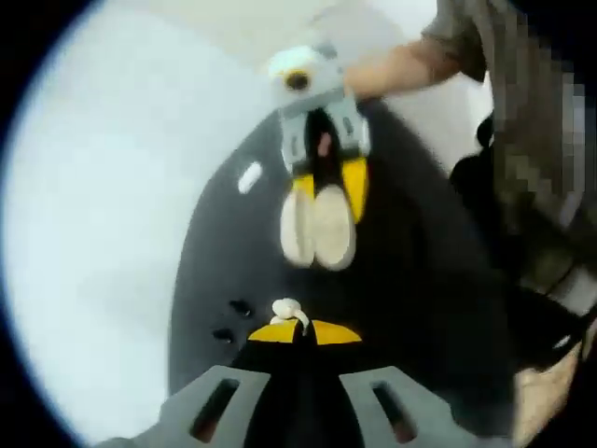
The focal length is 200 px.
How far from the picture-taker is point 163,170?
639mm

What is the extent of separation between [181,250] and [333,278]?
0.644 meters

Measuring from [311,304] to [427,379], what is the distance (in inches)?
4.61

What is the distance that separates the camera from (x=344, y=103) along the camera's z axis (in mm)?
173

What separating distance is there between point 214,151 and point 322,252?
702mm

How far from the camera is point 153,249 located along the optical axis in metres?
0.511

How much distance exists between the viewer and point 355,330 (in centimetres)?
13.1

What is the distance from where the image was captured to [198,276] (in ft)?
1.255

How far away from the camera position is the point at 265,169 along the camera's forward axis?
0.357 m

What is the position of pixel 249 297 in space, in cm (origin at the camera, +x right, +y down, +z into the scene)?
(-7.1, 8.4, 23.0)

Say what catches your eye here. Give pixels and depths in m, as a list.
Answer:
- open white charging case (319,227): 0.151 m
- small white earphone (287,311): 0.117 m

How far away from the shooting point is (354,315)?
0.451 feet

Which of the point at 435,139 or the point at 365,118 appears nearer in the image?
the point at 365,118

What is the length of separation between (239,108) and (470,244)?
0.686 meters

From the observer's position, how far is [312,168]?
18.4cm

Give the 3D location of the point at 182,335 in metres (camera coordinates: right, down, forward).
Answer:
(-0.285, 0.242, 0.341)

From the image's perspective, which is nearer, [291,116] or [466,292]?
[466,292]

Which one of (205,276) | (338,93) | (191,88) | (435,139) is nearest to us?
(338,93)
